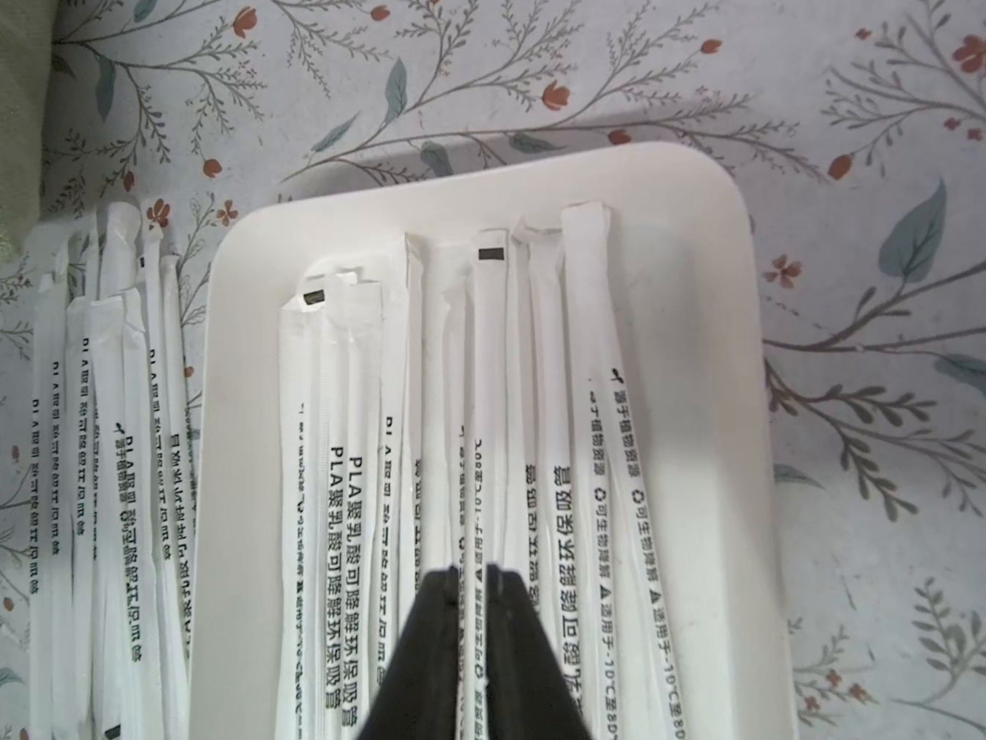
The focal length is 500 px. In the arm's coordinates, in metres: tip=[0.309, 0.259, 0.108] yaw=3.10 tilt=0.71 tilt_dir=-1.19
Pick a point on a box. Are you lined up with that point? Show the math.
Box: pixel (726, 346)
Going straight down, the gripper lands at: (554, 517)
Offset right in the picture ~ 0.060 m
Offset up in the picture ~ 0.056 m
Picture right, in the arm's axes = (cos(yaw), sin(yaw)) = (cos(3.10), sin(3.10)) = (-0.999, 0.042)
Picture up, in the arm's axes = (-sin(yaw), cos(yaw)) = (-0.042, -0.999)
Move = offset right * picture right + offset up * picture up = 0.060 * (-0.999, 0.042) + 0.056 * (-0.042, -0.999) = (-0.062, -0.053) m
Goal = tip + move = (0.309, 0.259) + (-0.062, -0.053) = (0.247, 0.206) m
Distance to move = sqrt((-0.062)**2 + (-0.053)**2) = 0.082 m
Lined up (within 0.02 m)? 0.082 >= 0.02, so no
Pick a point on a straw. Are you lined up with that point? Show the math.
Straw: pixel (489, 346)
Going straight down, the gripper lands at: (554, 517)
Offset right in the picture ~ -0.023 m
Offset up in the picture ~ 0.058 m
Picture right, in the arm's axes = (cos(yaw), sin(yaw)) = (cos(3.10), sin(3.10)) = (-0.999, 0.042)
Picture up, in the arm's axes = (-sin(yaw), cos(yaw)) = (-0.042, -0.999)
Move = offset right * picture right + offset up * picture up = -0.023 * (-0.999, 0.042) + 0.058 * (-0.042, -0.999) = (0.021, -0.059) m
Goal = tip + move = (0.309, 0.259) + (0.021, -0.059) = (0.330, 0.200) m
Distance to move = sqrt(0.021**2 + (-0.059)**2) = 0.063 m
Lined up (within 0.02 m)? 0.063 >= 0.02, so no
